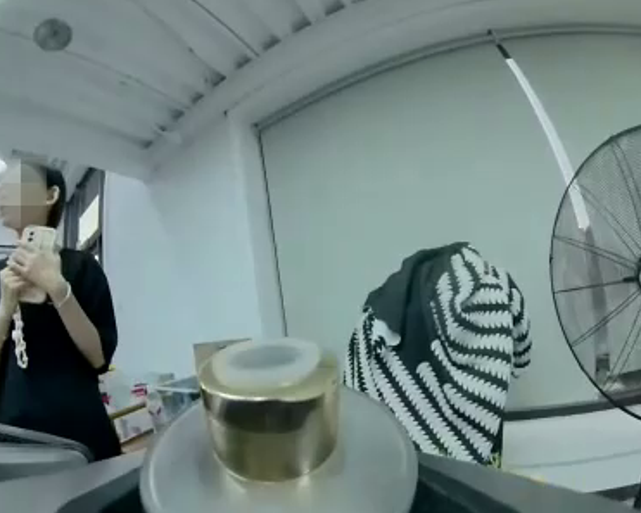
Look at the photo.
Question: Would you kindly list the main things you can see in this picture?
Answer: There is a gold and white cylindrical object, a person holding a phone, a black-and-white striped garment, and a large fan.

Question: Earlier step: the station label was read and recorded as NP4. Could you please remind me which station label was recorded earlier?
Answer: NP4

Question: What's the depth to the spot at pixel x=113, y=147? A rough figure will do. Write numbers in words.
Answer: One hundred eighty-three centimetres

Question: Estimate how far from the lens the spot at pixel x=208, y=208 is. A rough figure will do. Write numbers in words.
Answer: One hundred seventy-five centimetres

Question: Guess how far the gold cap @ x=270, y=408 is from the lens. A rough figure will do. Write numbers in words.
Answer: Five centimetres

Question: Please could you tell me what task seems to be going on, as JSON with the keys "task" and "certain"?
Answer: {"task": "possibly handling a gold cylindrical object with a white top", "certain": false}

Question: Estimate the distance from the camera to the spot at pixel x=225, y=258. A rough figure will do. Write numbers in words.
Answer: One hundred sixty-one centimetres

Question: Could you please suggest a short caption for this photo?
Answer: Wrist camera view of a workspace

